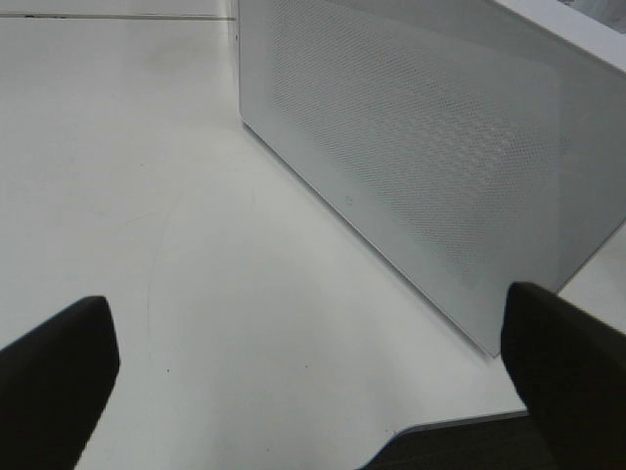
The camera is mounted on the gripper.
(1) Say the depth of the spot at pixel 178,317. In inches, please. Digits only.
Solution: 15.3
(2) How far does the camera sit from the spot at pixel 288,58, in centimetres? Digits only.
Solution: 40.8
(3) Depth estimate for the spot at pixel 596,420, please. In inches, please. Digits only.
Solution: 3.5
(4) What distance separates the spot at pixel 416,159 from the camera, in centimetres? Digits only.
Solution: 33.9
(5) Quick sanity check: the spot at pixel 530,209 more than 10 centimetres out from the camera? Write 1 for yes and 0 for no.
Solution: 1
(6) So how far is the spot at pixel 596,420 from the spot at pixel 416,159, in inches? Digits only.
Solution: 10.4
